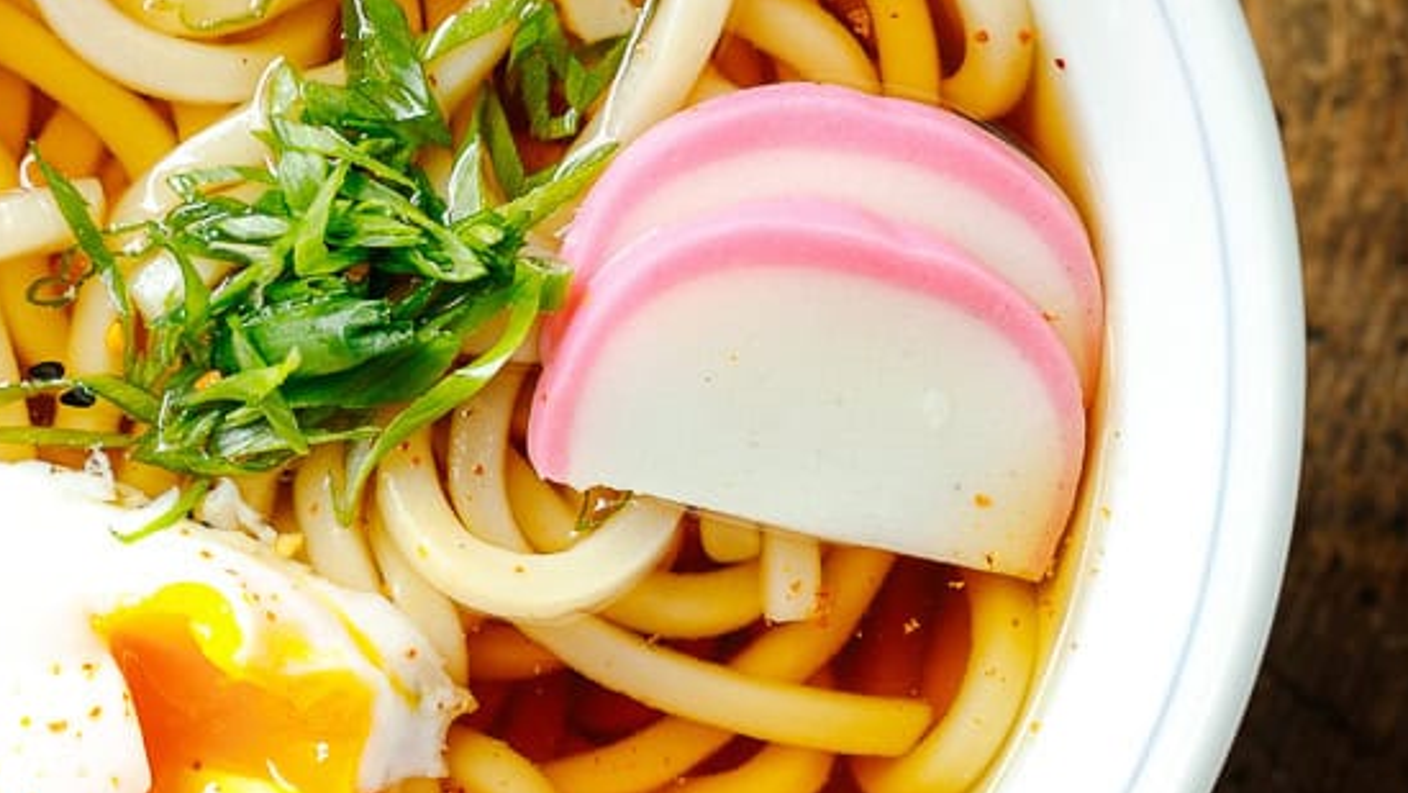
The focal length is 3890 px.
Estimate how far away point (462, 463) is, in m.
0.378
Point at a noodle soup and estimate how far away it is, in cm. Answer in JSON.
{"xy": [260, 363], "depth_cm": 36.6}
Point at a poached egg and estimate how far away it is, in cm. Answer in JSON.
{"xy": [70, 740], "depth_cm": 36.1}
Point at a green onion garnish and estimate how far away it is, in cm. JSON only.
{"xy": [334, 255], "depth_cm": 36.4}
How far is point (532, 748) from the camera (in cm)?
39.0
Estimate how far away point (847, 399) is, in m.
0.365
